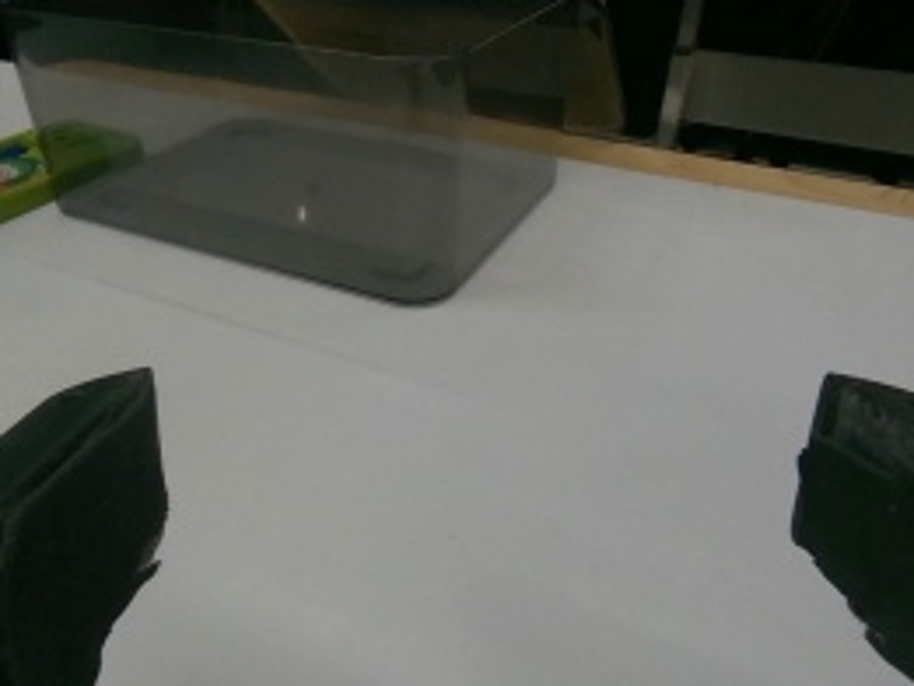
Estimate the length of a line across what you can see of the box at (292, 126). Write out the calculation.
True size ~ 23.3 cm
Edges: (33, 109), (536, 142)
Size in pixels = sqrt((536 - 33)**2 + (142 - 109)**2) = 504 px
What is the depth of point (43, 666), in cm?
6.6
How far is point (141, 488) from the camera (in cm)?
8.3
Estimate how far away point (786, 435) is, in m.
0.25
